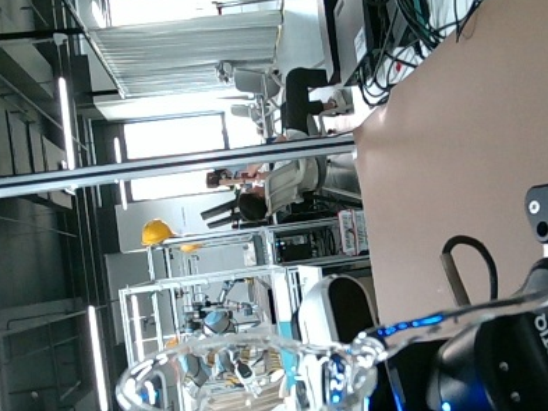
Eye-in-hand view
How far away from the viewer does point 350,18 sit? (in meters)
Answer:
I'd say 1.146 meters.
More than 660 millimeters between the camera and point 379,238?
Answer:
yep
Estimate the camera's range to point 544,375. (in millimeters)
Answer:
It's roughly 193 millimeters from the lens.
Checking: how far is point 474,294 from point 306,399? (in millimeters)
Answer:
It comes to 741 millimeters.
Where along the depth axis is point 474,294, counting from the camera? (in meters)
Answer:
I'd say 0.800 meters.
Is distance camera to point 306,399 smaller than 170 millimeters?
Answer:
yep
